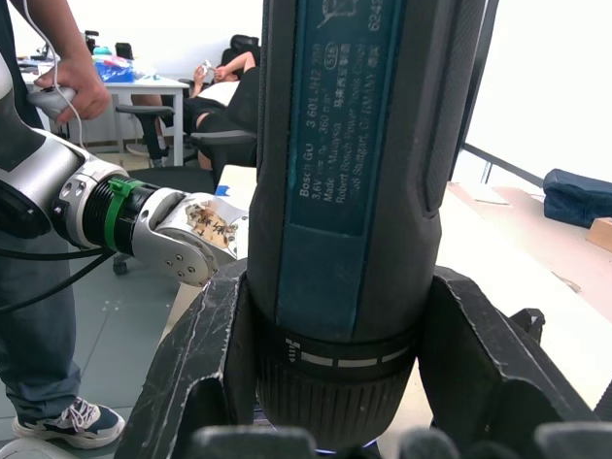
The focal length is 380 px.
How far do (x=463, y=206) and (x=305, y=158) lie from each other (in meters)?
0.604

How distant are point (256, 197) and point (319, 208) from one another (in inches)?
0.52

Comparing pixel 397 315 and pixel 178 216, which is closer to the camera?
pixel 397 315

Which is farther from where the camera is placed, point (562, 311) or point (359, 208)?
point (562, 311)

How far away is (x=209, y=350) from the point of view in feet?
0.197

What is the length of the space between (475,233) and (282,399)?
488 millimetres

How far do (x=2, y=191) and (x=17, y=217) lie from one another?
1.9cm

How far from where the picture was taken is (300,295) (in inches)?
2.74

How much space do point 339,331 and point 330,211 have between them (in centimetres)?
2.3

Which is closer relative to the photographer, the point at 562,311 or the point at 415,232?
the point at 415,232

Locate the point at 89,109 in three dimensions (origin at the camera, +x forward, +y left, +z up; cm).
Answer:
(66.1, 37.6, 21.0)

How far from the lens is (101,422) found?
90.4 cm

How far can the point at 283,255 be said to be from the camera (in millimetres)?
69

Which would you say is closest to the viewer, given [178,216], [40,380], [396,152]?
[396,152]

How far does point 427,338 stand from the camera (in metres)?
0.081

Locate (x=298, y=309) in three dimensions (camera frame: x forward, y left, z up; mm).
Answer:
(71, 1, -15)

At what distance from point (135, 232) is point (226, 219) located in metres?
0.059

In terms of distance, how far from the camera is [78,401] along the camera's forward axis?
0.920 metres

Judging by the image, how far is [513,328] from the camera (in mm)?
65

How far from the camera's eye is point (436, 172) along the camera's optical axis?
63 millimetres

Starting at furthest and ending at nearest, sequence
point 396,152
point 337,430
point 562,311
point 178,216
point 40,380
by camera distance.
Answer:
point 40,380 > point 562,311 > point 178,216 > point 337,430 > point 396,152

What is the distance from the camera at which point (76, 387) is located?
0.918 meters

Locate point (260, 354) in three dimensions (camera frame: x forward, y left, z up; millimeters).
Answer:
(82, 10, -27)
